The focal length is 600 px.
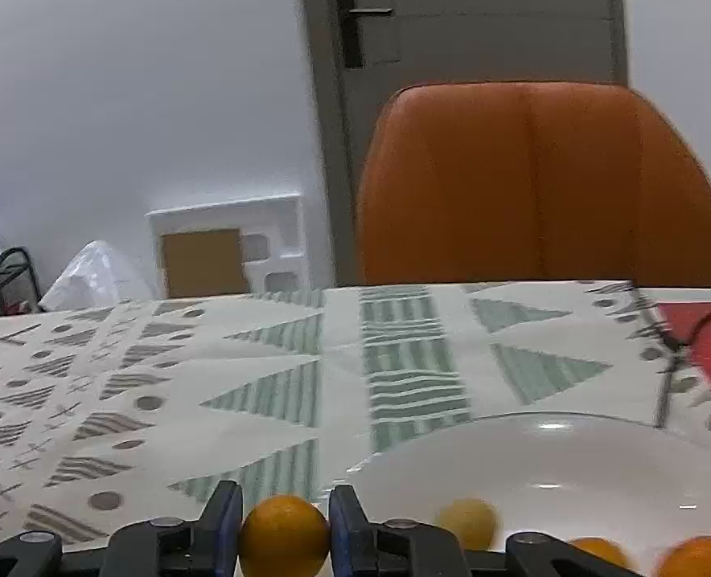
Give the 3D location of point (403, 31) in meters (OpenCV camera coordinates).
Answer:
(0.141, -0.697, 1.522)

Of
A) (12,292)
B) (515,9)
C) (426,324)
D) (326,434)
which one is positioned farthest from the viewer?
(12,292)

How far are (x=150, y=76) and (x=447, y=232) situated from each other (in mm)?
1249

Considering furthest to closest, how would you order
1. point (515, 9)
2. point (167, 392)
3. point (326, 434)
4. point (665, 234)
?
point (515, 9), point (665, 234), point (167, 392), point (326, 434)

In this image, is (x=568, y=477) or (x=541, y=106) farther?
(x=541, y=106)

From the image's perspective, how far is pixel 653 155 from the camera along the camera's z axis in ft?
2.278

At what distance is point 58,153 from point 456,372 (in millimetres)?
1697

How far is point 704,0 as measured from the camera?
1.018m

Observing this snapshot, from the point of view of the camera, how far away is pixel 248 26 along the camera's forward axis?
1.531 m

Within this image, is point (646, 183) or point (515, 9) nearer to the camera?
point (646, 183)

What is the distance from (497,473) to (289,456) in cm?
11.3

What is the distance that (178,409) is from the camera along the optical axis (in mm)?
351

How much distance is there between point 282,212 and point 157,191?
387 millimetres

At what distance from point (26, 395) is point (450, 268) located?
0.475 meters

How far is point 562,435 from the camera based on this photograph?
250 millimetres

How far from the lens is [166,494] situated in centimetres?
27.6

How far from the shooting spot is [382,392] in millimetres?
352

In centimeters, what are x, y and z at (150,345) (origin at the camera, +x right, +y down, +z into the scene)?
(-15.6, 4.2, 43.9)

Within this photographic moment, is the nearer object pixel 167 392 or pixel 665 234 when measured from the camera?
pixel 167 392

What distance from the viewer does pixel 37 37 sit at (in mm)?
1532

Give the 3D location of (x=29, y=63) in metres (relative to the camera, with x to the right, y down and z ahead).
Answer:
(-0.974, -0.727, 1.562)

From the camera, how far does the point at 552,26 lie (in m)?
1.488

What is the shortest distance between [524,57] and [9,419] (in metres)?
1.551
